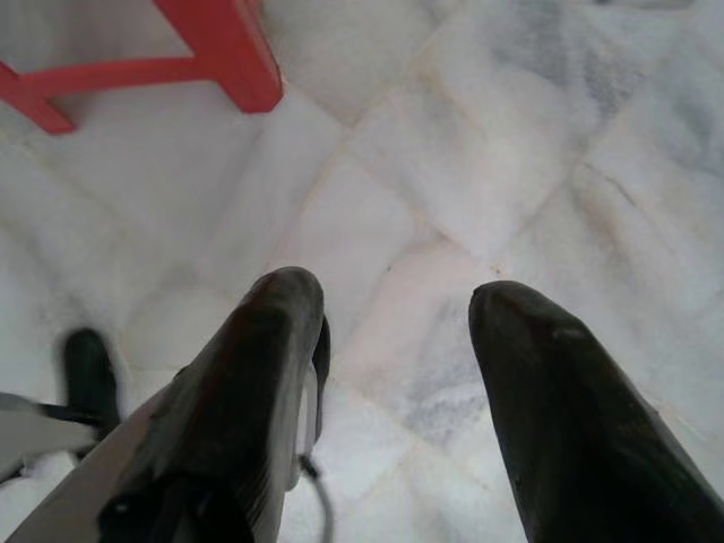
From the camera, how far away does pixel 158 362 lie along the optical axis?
0.643m

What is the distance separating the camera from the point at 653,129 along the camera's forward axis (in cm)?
64.9

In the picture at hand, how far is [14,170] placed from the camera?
0.636m

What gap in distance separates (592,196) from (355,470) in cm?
52.6

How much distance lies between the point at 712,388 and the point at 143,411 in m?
0.804

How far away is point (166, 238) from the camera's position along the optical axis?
640 mm

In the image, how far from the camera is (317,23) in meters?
0.637

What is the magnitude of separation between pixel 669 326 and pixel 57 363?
2.937 ft

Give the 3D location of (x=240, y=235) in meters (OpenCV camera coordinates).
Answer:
(-0.172, -0.041, 0.640)

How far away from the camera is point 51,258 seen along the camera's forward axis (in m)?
0.640

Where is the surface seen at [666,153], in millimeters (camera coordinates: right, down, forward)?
(447, -163, 650)

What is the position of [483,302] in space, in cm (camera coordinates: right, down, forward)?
(2.7, 0.8, 9.9)

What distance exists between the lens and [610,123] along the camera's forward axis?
64.7 centimetres

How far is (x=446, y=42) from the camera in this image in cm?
64.0

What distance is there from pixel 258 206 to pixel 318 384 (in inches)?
10.53

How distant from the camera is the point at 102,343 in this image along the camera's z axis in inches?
25.36

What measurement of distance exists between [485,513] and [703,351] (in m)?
0.400

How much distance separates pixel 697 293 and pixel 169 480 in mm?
784
